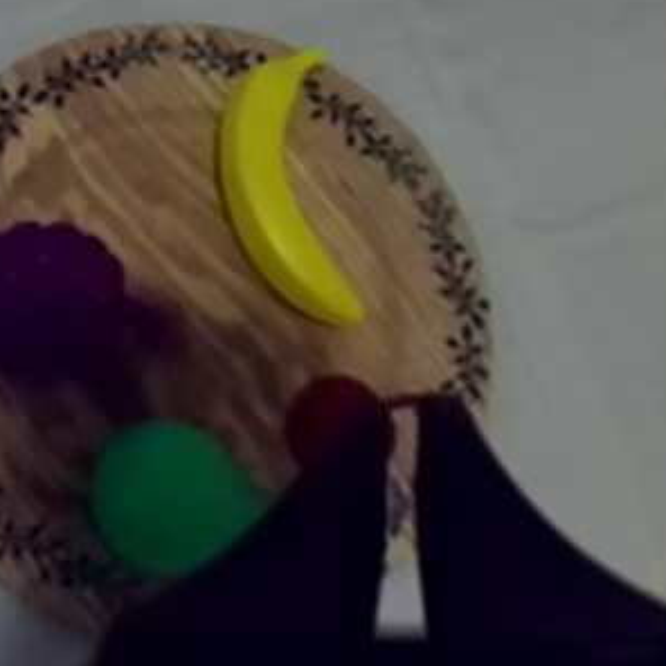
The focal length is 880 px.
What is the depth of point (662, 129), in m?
0.56
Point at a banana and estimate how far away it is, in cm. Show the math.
Position in the image: (275, 190)
Opposite edges: (264, 63), (300, 310)
Size in the image = √((300 − 264)² + (310 − 63)²) = 250 px
True size ≈ 12.5 cm
Depth = focal length × true size / size in the image = 880 × 12.5 / 250 = 44.0 cm
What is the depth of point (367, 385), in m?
0.39
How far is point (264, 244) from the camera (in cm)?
39.9
